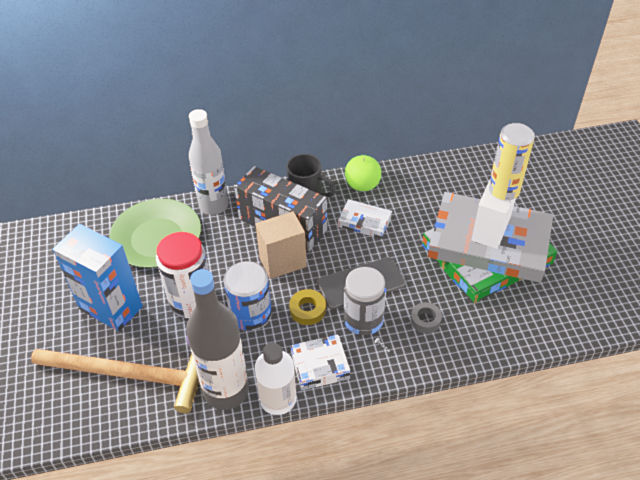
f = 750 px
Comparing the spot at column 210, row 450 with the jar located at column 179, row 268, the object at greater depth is the spot at column 210, row 450.
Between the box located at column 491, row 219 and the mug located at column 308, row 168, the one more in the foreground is the box.
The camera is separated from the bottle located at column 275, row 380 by 1.1 m.
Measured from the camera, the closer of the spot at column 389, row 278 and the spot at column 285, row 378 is the spot at column 285, row 378.
